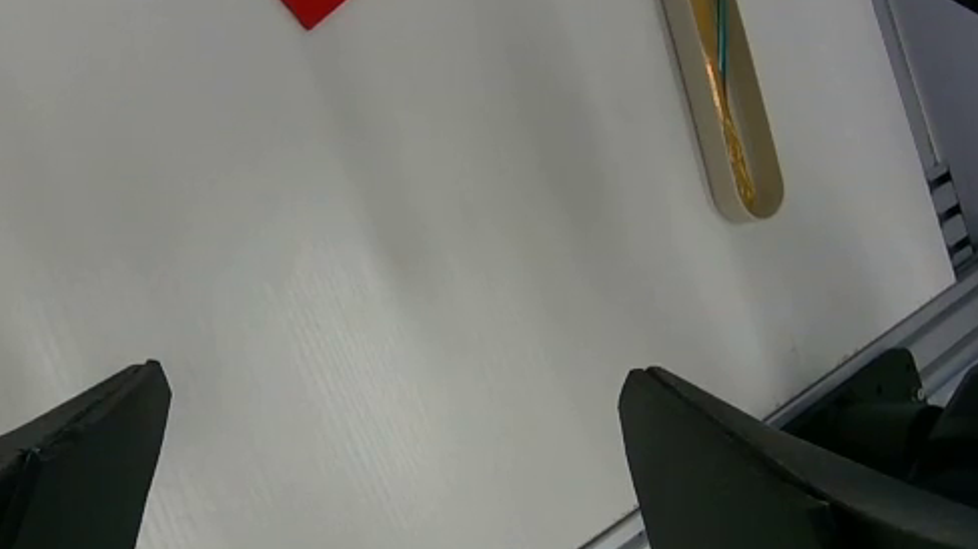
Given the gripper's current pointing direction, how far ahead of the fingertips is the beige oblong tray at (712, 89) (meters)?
approximately 0.333 m

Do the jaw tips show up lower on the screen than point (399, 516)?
no

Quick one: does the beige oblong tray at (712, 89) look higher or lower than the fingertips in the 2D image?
higher

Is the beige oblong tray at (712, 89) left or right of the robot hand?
right

